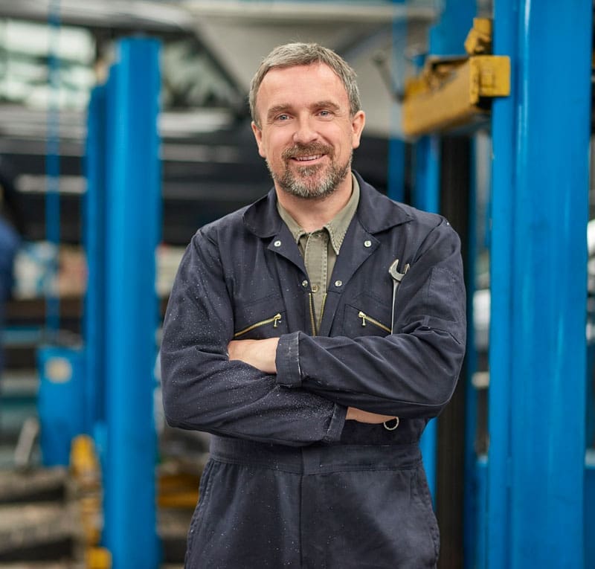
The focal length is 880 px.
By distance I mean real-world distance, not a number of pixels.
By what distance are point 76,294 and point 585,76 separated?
5.94m

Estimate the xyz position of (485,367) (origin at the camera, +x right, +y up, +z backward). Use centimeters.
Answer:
(135, -59, -630)

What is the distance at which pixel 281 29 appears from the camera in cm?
619

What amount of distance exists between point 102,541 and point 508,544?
1.93 metres

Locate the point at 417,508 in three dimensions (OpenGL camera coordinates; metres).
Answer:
(0.21, -0.40, -1.56)

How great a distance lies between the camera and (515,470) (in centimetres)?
180

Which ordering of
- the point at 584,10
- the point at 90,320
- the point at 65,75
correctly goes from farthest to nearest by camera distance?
the point at 65,75, the point at 90,320, the point at 584,10

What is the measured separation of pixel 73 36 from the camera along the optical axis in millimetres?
6828

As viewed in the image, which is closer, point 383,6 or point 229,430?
point 229,430

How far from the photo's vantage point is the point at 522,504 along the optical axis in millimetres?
1796

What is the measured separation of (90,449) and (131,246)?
73.2 inches

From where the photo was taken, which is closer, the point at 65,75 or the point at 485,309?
the point at 485,309

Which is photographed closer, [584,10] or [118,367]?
[584,10]

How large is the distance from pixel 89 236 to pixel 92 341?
530mm

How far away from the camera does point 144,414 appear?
9.58 ft

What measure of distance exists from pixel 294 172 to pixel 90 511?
8.48 feet

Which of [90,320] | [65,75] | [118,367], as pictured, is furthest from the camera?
[65,75]

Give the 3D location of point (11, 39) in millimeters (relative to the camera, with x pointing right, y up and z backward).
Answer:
(-2172, 1859, -6680)

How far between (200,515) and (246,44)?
5526 millimetres

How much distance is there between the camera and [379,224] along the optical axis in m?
1.59

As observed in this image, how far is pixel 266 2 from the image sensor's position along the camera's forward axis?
19.9 ft

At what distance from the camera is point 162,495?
3.82m

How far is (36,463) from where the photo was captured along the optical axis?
5074mm
